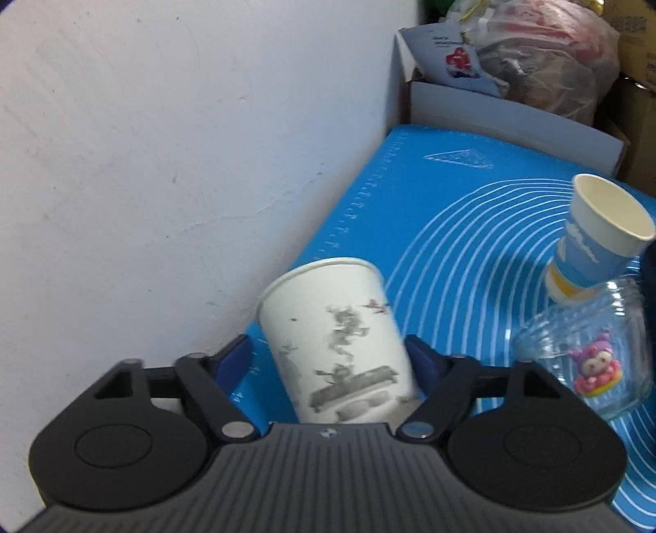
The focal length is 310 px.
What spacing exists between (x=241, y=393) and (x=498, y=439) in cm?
14.5

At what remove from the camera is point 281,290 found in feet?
0.43

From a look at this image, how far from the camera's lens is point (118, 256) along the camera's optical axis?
114mm

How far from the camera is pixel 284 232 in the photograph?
23.8cm

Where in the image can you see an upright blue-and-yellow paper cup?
(595, 238)

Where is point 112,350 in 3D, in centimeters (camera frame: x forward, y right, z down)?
(11.8, -10.6, 4.0)

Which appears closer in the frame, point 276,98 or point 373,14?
point 276,98

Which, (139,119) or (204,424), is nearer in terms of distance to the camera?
(204,424)

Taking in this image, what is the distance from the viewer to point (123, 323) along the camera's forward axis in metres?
0.12

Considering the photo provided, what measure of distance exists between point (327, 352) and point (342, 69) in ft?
0.86

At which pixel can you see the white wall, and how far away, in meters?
[164, 164], 0.124 meters

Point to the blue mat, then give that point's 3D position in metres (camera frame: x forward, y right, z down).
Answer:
[443,213], at (0.262, 0.103, -0.051)

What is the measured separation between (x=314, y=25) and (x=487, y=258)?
23.4 centimetres

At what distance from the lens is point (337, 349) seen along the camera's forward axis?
11.5cm

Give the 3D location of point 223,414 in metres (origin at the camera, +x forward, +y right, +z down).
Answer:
(0.066, -0.026, 0.036)

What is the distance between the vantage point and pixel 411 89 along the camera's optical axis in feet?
1.37

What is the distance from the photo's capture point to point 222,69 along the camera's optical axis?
0.438 feet

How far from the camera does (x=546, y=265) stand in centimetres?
20.6

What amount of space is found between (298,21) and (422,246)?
0.20 m

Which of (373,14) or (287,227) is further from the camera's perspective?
(373,14)
